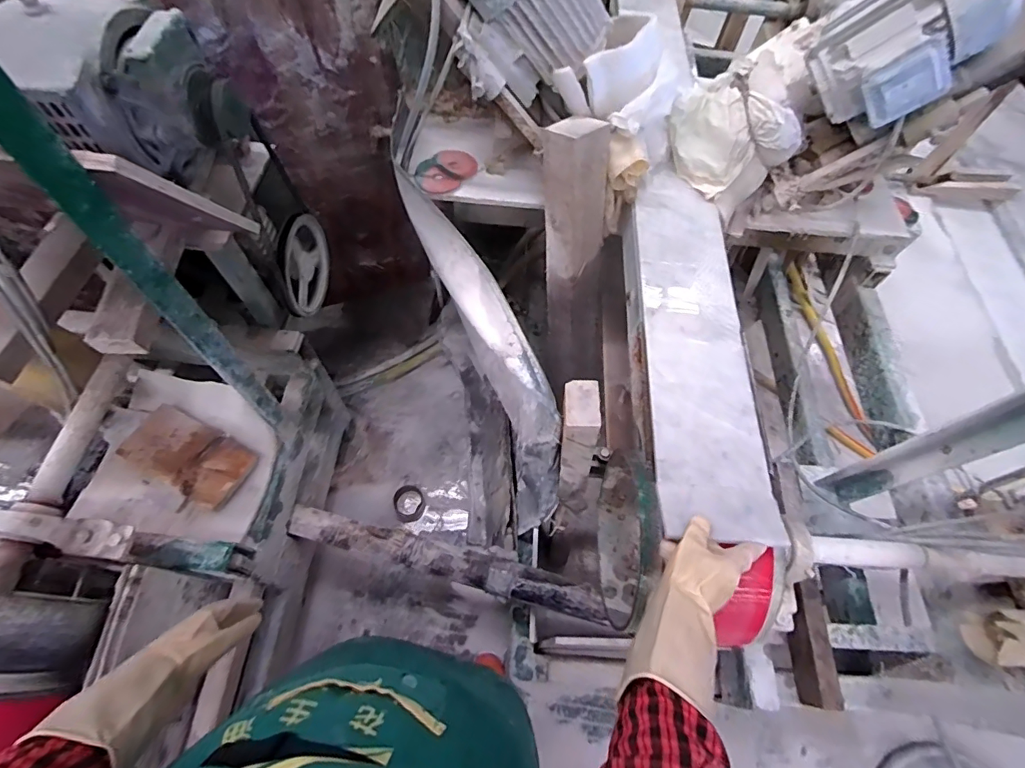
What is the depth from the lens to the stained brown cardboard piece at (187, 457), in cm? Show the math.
Edges: (139, 424), (238, 489)
Physical span parallel to the image plane ≈ 23.2 cm
Span in pixels = sqrt((238 - 139)^2 + (489 - 424)^2) = 118 px
Focal length ≈ 480 px
Distance = focal length * physical span / span in pixels = 480 * 23.2 / 118 = 94.4 cm
